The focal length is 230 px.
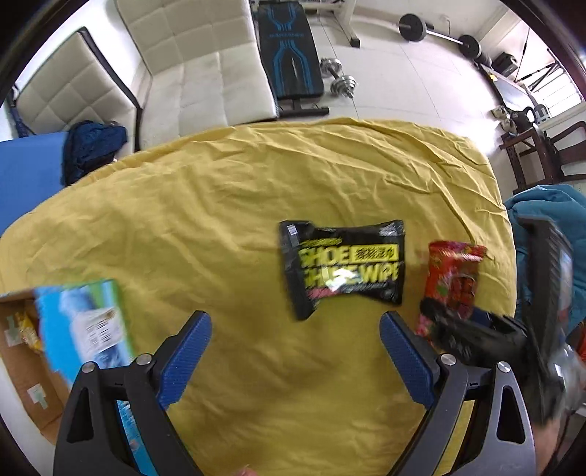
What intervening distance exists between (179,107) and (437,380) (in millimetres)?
742

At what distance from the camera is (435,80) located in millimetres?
1003

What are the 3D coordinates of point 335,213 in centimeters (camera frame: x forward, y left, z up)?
(19.2, -3.6, 3.0)

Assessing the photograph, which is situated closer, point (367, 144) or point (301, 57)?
point (367, 144)

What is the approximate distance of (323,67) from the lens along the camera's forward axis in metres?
0.874

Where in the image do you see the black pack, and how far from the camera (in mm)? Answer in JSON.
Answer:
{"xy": [344, 268], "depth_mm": 181}

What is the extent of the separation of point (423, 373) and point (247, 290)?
15.2cm

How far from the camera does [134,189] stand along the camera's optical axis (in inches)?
6.94

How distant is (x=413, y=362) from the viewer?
7.5 centimetres

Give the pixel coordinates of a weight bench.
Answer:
(293, 51)

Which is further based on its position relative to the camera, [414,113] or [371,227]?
[414,113]

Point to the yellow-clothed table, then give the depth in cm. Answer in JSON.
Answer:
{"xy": [219, 227], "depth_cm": 18.5}

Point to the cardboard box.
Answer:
[21,369]

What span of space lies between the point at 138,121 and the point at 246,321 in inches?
28.23

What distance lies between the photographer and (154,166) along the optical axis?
0.605 feet

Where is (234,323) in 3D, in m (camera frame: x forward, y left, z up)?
(0.186, 0.053, -0.067)

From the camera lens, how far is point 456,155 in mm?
204

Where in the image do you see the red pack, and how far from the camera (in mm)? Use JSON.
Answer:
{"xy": [454, 282], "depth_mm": 172}

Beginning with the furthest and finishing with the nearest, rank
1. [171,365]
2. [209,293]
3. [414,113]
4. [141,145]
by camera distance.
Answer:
[414,113] → [141,145] → [209,293] → [171,365]

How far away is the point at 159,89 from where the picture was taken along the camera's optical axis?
1.621 feet

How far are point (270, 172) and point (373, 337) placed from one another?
18.1 cm

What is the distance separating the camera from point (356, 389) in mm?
191
